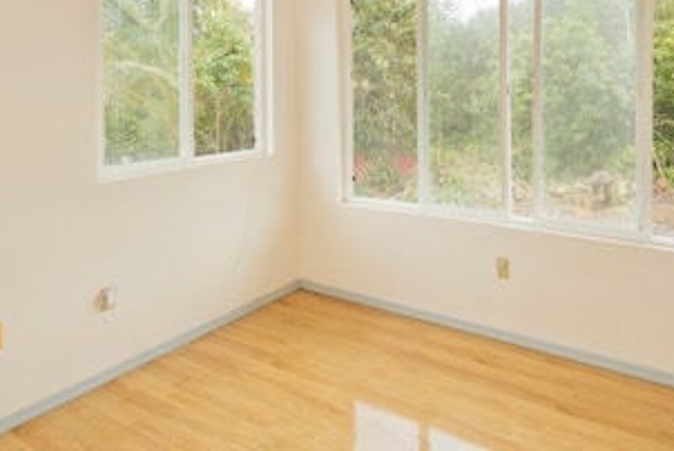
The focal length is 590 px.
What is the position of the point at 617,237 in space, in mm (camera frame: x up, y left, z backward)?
(-43, -1393, -2983)

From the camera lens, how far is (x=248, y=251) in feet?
12.4

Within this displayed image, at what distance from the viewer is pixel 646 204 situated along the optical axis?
2887 millimetres

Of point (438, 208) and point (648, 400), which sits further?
point (438, 208)

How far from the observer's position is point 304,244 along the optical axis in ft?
13.8

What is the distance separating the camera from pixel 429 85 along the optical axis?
3546mm

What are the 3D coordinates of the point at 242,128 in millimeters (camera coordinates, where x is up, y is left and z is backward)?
(631, 603, -3689)

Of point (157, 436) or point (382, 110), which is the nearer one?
point (157, 436)

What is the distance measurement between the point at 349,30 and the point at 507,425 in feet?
8.09

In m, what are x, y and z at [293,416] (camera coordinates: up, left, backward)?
(-0.81, 0.19, -2.71)

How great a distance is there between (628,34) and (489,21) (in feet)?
2.43

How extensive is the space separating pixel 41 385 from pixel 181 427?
681 mm

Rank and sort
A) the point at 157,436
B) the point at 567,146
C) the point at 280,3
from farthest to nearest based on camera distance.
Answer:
the point at 280,3 → the point at 567,146 → the point at 157,436

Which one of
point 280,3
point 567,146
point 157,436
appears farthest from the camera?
point 280,3

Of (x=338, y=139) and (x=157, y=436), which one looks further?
(x=338, y=139)

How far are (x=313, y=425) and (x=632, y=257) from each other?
1.69 metres

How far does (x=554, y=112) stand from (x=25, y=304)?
272 cm

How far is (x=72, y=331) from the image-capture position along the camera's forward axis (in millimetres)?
2822

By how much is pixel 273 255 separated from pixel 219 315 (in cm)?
57

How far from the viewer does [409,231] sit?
3.68 metres

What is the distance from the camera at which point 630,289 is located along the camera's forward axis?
2944mm

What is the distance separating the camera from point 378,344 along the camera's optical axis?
11.1 ft

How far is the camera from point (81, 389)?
2.89 metres
